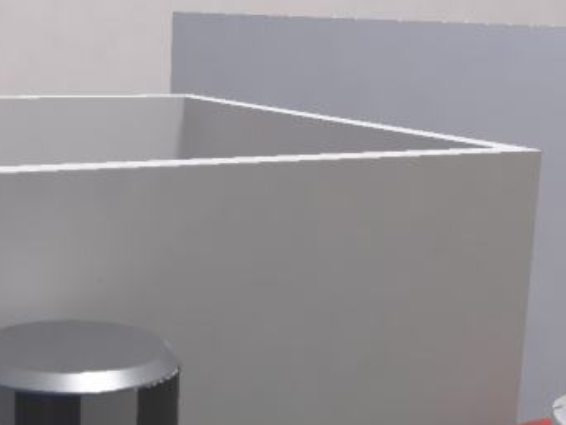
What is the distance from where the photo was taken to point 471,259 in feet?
1.62

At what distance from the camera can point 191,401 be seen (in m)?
0.43

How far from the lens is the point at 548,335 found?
3.427 feet

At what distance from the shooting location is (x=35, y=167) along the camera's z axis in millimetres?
386

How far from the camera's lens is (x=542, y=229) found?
1044mm

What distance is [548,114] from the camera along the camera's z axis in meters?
1.03

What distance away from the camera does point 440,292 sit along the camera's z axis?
487 mm

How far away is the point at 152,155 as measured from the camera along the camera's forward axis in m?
0.73
